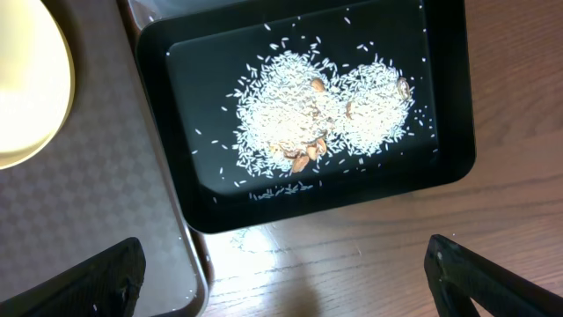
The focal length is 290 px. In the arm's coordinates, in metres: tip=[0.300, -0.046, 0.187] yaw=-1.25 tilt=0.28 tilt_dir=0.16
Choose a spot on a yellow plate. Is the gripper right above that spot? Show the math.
Yellow plate: at (36, 58)
Spot straight below the gripper: (270, 162)
Gap right in the picture: about -0.216 m
Gap up in the picture: about 0.097 m
Picture right, in the arm's axes = (cos(yaw), sin(yaw)) = (cos(-1.25), sin(-1.25)) = (0.315, -0.949)
Picture up, in the arm's axes = (-sin(yaw), cos(yaw)) = (0.949, 0.315)
Move = gap right * picture right + gap up * picture up = -0.216 * (0.315, -0.949) + 0.097 * (0.949, 0.315) = (0.024, 0.236) m
Target = tip + move = (0.300, -0.046) + (0.024, 0.236) = (0.324, 0.190) m
Distance to move = sqrt(0.024^2 + 0.236^2) = 0.237 m
Lined up (within 0.02 m)? 0.237 >= 0.02, so no
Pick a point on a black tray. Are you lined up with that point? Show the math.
Black tray: at (214, 40)
Spot straight below the gripper: (270, 162)
Gap right in the picture: about -0.054 m
Gap up in the picture: about 0.116 m
Picture right, in the arm's axes = (cos(yaw), sin(yaw)) = (cos(-1.25), sin(-1.25)) = (0.315, -0.949)
Picture up, in the arm's axes = (-sin(yaw), cos(yaw)) = (0.949, 0.315)
Move = gap right * picture right + gap up * picture up = -0.054 * (0.315, -0.949) + 0.116 * (0.949, 0.315) = (0.093, 0.088) m
Target = tip + move = (0.300, -0.046) + (0.093, 0.088) = (0.393, 0.042) m
Distance to move = sqrt(0.093^2 + 0.088^2) = 0.128 m
Lined up (within 0.02 m)? 0.128 >= 0.02, so no
